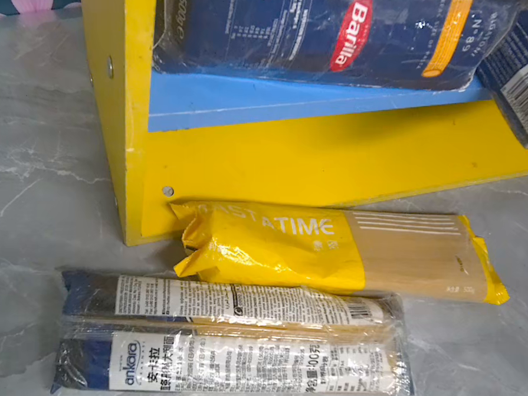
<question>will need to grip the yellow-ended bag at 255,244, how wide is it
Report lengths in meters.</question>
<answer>Approximately 0.073 m.</answer>
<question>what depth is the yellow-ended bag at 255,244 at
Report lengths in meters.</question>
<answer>Roughly 0.297 m from the viewpoint.</answer>
